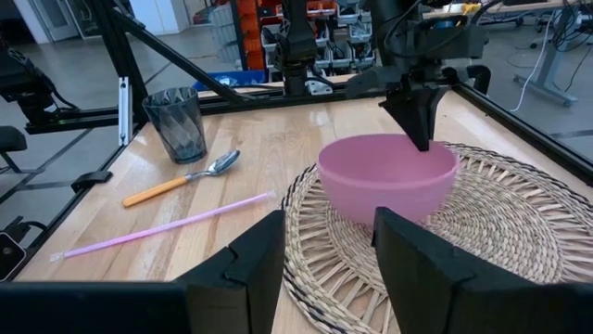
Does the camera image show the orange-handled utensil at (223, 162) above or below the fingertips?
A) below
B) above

B) above

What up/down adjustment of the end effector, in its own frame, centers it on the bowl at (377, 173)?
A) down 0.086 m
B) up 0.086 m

A) down 0.086 m

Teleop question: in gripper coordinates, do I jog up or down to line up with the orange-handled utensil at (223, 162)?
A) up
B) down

B) down

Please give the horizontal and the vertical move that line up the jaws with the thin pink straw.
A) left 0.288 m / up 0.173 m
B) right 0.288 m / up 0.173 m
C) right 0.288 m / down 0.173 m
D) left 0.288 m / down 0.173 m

D) left 0.288 m / down 0.173 m

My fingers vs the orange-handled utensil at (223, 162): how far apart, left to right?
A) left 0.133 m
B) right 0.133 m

A) left 0.133 m

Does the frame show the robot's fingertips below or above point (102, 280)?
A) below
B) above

B) above

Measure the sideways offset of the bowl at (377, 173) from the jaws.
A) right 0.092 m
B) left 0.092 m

A) right 0.092 m

